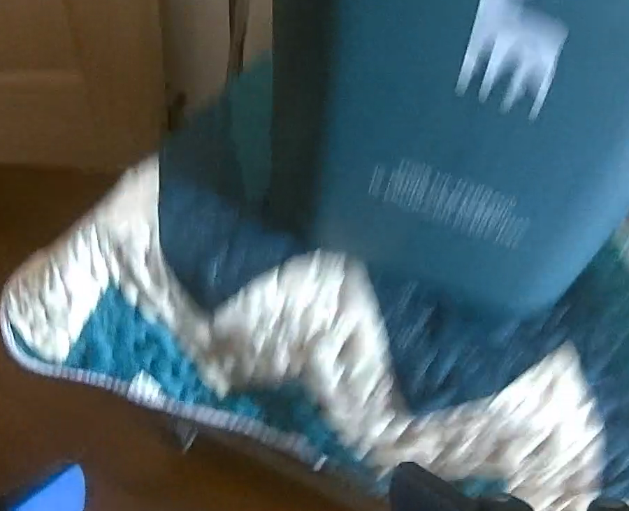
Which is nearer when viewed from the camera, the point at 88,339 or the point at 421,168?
the point at 421,168

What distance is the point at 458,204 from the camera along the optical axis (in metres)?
0.248

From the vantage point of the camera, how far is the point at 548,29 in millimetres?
171

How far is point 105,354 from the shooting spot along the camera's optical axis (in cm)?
38.0

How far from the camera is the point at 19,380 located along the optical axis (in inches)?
23.34

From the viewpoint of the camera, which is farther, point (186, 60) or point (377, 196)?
point (186, 60)

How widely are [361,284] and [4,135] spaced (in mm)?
856

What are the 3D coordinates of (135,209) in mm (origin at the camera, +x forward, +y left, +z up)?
(301, 107, 30)

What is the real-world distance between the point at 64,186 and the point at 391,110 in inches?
30.97

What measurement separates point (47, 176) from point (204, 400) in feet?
2.210

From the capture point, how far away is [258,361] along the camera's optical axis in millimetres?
322

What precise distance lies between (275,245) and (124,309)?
0.439 ft

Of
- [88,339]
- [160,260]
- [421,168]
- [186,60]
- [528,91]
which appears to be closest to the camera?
[528,91]

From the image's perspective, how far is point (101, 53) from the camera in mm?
712

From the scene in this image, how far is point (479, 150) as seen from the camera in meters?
0.223

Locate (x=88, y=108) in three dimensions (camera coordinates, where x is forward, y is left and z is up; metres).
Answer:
(0.786, 0.366, 0.261)

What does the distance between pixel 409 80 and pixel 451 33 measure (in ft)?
0.098

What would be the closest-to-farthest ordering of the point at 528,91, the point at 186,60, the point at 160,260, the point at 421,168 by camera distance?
the point at 528,91
the point at 421,168
the point at 160,260
the point at 186,60

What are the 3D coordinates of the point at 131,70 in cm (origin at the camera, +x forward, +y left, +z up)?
(73.5, 27.2, 29.7)

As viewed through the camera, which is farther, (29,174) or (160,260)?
(29,174)

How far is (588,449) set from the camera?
0.254 metres

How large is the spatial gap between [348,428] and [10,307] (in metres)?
0.269

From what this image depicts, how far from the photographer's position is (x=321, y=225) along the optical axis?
28.8cm
